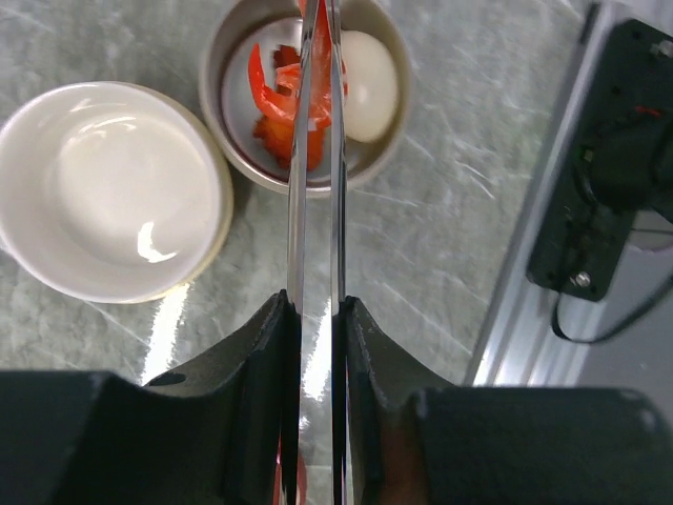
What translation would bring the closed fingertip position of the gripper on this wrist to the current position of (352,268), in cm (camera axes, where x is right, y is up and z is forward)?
(1.8, 0.8, 14.0)

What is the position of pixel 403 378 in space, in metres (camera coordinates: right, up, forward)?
(0.013, -0.023, 0.077)

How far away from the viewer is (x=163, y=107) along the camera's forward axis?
204 mm

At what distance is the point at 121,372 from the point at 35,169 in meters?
0.137

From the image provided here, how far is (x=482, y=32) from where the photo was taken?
28.0 cm

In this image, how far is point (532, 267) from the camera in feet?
1.009

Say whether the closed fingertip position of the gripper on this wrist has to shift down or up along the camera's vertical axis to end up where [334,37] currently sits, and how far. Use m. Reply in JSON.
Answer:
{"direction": "up", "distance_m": 0.100}

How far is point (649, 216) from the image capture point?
323 mm

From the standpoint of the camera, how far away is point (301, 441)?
0.302 metres

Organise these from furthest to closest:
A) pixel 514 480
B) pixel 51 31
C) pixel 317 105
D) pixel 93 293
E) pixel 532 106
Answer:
pixel 532 106, pixel 51 31, pixel 93 293, pixel 317 105, pixel 514 480

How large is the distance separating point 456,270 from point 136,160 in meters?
0.226

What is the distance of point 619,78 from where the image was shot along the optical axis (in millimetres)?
292

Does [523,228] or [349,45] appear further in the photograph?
[523,228]

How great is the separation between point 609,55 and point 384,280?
0.226 meters

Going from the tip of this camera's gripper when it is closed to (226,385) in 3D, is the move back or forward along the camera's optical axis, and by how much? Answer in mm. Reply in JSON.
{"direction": "back", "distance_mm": 82}

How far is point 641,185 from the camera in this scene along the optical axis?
0.828ft

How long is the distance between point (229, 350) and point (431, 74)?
0.252 meters

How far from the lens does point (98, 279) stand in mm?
223

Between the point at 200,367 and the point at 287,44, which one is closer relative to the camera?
the point at 200,367

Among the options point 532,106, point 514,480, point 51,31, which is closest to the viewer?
point 514,480

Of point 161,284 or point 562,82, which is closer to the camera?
point 161,284

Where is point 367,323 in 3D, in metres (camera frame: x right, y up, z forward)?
(0.009, -0.019, 0.113)

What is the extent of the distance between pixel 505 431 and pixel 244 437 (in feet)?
0.190

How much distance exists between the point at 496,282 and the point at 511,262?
0.019 m

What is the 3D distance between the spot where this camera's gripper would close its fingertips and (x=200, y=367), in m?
0.071

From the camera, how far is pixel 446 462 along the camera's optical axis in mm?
32

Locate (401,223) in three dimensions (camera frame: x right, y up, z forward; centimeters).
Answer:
(4.7, 2.2, 29.0)
